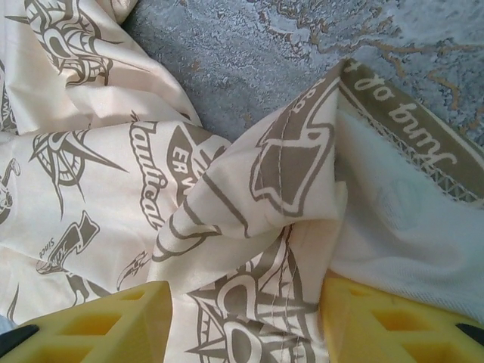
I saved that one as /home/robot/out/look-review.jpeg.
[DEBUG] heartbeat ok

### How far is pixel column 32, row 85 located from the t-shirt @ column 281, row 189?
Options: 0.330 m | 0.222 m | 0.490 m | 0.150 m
0.222 m

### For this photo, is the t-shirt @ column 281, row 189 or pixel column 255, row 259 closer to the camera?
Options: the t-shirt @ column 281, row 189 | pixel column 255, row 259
the t-shirt @ column 281, row 189

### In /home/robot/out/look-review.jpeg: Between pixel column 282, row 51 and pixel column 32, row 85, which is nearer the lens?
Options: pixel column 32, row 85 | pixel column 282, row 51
pixel column 282, row 51

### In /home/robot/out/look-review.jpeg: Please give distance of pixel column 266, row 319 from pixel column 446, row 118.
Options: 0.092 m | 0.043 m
0.092 m

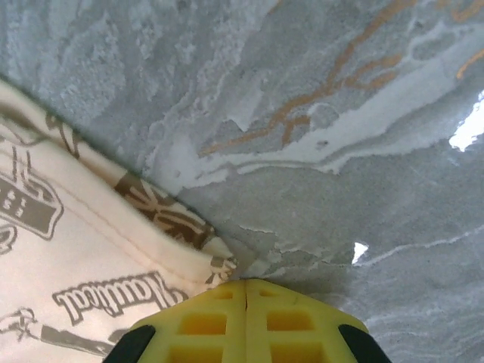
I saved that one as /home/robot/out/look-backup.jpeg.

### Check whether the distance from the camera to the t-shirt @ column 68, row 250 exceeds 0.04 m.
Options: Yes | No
Yes

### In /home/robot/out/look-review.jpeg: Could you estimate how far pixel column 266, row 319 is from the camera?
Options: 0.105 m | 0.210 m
0.105 m

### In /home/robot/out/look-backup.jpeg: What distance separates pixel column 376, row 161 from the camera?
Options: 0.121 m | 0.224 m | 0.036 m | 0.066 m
0.066 m

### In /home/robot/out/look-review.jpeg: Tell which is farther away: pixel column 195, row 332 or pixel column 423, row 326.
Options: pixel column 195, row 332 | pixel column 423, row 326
pixel column 195, row 332

